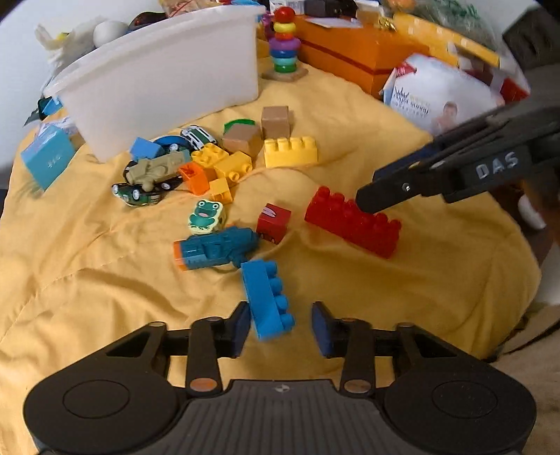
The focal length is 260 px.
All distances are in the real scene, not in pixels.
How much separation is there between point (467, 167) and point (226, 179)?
0.196 m

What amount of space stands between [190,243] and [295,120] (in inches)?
7.72

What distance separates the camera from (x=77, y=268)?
0.641ft

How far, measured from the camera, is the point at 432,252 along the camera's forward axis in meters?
0.188

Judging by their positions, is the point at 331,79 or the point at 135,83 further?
the point at 331,79

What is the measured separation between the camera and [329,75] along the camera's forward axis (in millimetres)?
349

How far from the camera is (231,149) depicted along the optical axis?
0.246m

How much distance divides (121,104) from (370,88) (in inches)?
13.20

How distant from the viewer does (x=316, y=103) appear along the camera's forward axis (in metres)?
0.306

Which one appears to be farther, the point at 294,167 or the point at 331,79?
the point at 331,79

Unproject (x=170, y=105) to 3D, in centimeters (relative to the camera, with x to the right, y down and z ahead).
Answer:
(-13.4, -17.7, 26.7)

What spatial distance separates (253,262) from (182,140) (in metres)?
0.174

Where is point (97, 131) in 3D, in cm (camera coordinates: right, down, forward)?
(-21.8, -14.1, 23.3)

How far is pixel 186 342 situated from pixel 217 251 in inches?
3.88

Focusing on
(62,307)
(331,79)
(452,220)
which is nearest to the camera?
(62,307)

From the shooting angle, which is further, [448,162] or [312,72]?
[312,72]

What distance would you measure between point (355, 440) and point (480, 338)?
17.7 cm

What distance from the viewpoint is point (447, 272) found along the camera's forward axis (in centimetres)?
17.8

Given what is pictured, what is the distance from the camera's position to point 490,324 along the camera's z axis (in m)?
0.151

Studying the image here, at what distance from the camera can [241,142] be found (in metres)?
0.236

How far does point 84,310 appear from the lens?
16.8 centimetres

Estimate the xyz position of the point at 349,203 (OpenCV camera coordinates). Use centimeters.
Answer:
(5.3, -3.5, 19.1)

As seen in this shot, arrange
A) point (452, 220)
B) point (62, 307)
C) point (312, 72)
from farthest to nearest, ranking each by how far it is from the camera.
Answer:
point (312, 72)
point (452, 220)
point (62, 307)
